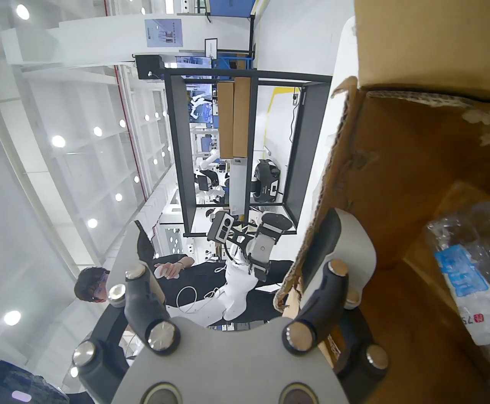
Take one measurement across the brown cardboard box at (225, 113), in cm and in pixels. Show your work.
True span ≈ 29.1 cm
Endpoints: (225, 81), (225, 158)
Span in the image = 158 - 81 = 77 px
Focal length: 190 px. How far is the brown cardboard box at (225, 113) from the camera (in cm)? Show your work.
Depth = focal length · true span / span in the image = 190 · 29.1 / 77 = 71.8 cm
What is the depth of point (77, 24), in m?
2.531
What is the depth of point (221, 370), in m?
0.050
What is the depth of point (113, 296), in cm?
7.5
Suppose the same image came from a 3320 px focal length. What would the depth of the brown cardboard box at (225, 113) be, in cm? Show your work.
Depth = focal length · true span / span in the image = 3320 · 29.1 / 77 = 1254.7 cm
